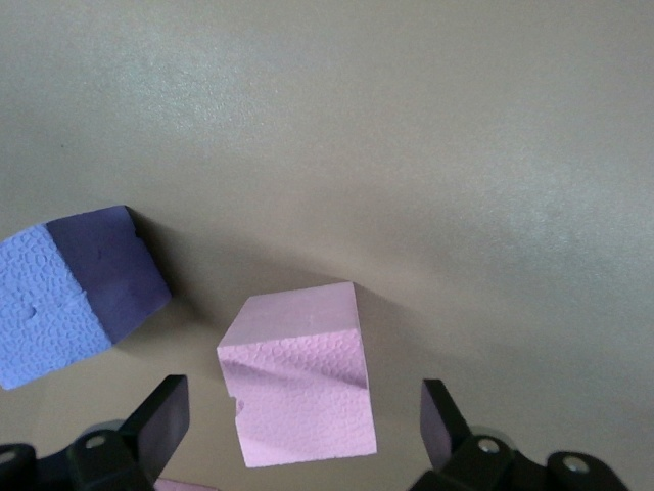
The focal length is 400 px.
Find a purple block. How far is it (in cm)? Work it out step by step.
Pixel: (73, 302)
Endpoints: (37, 225), (92, 355)
Apparent size = sqrt((92 - 37)^2 + (355 - 225)^2) = 141 px
Real size: about 5.8 cm
Depth = focal length * real size / apparent size = 400 * 5.8 / 141 = 16.5 cm
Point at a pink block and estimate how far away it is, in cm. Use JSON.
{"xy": [301, 378], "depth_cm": 16.5}
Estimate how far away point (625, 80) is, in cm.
19.2
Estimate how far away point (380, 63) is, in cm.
19.5
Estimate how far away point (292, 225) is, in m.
0.214
